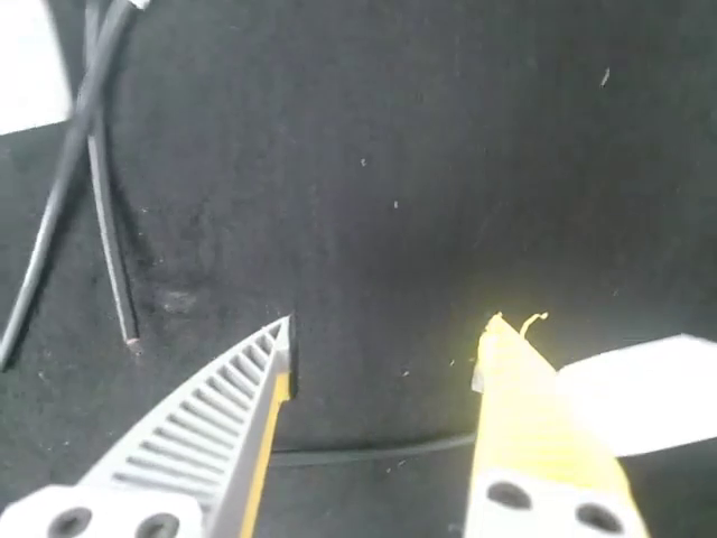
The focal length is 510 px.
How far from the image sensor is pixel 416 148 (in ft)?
0.561

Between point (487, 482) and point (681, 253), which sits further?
point (681, 253)

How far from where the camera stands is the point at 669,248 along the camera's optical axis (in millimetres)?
177

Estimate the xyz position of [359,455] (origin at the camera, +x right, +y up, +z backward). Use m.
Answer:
(0.005, -0.067, -0.176)

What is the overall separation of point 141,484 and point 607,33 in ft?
0.615

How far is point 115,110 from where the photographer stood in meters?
0.164

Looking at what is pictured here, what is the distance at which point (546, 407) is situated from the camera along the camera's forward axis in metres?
0.092

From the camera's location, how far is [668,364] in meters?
0.175

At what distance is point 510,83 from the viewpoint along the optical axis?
17.1 centimetres

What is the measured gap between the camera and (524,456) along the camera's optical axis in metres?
0.080

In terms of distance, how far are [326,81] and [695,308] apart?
0.491 ft

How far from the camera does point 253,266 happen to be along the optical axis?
0.559 ft

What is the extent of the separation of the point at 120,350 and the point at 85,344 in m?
0.011

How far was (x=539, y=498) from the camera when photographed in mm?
72

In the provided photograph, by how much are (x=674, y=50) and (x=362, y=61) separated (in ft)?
0.350

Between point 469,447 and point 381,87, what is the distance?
12.6cm

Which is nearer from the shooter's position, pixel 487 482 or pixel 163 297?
pixel 487 482

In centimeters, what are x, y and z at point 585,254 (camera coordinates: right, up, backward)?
(8.2, 0.2, -17.6)

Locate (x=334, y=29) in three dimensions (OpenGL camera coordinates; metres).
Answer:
(-0.004, 0.076, -0.167)

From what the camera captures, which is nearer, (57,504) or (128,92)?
(57,504)

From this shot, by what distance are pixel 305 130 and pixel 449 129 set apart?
48mm
